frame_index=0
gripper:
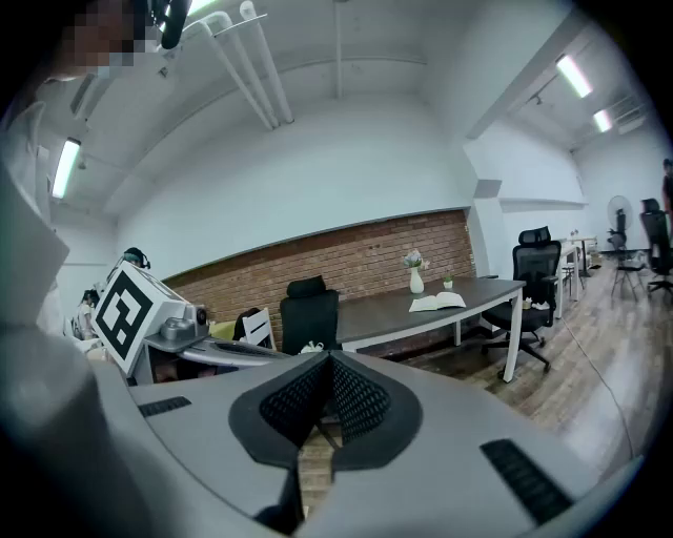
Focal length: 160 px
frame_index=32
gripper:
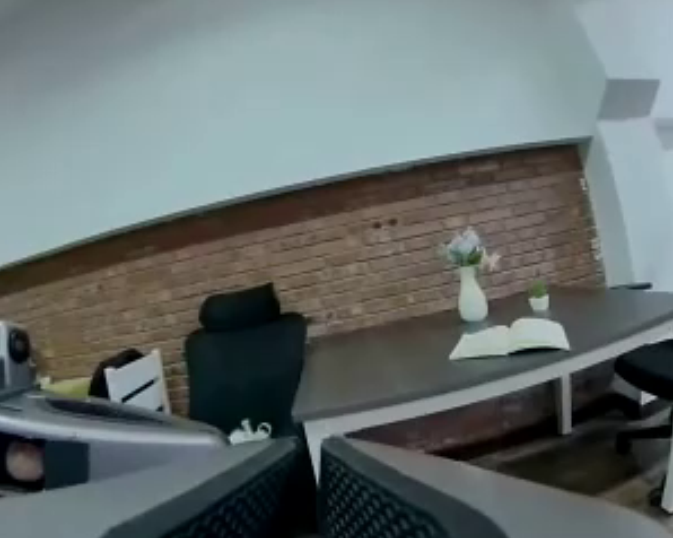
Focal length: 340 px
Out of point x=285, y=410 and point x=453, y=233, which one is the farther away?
Point x=453, y=233
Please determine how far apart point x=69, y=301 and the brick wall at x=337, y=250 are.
1387 mm
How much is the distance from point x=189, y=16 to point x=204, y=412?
1798 mm
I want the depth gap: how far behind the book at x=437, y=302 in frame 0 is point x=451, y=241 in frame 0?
636 mm
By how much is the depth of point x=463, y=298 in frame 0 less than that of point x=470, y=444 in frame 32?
760 mm
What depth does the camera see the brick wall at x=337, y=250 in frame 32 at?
1502 mm
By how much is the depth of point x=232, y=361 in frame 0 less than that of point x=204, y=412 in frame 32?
1055 mm
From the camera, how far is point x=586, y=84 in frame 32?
1336 mm
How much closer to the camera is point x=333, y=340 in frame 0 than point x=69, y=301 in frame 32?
353 mm
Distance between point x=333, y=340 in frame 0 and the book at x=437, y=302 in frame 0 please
718 mm
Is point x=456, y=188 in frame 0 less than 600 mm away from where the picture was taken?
No
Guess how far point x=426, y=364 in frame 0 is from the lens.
1274 mm
